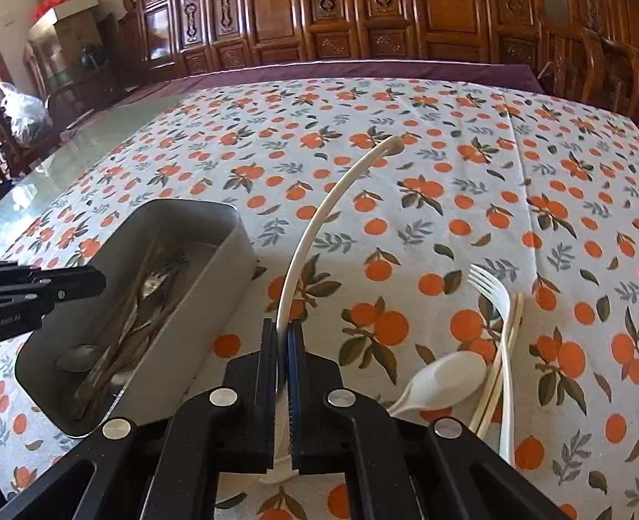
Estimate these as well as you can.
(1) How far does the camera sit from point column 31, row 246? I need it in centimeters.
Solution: 38 centimeters
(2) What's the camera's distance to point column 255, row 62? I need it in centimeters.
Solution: 128 centimeters
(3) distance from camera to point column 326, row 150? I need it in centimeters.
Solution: 41 centimeters
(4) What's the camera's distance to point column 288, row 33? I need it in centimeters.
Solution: 116 centimeters
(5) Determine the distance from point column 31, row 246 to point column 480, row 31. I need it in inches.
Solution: 53 inches
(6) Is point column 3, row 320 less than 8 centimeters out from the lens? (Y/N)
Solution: N
